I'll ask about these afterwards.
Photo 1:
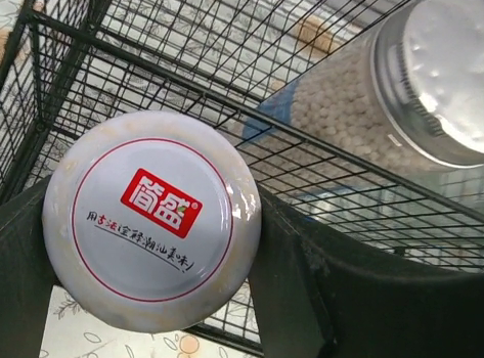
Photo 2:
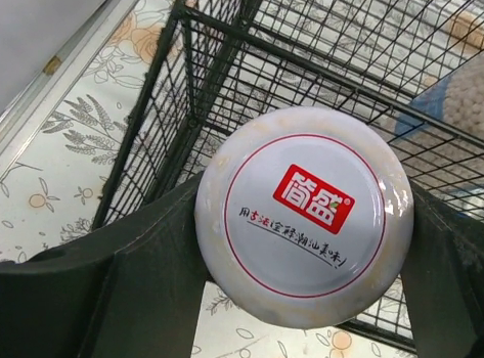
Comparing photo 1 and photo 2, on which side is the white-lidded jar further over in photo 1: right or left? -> left
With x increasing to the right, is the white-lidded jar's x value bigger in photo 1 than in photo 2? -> no
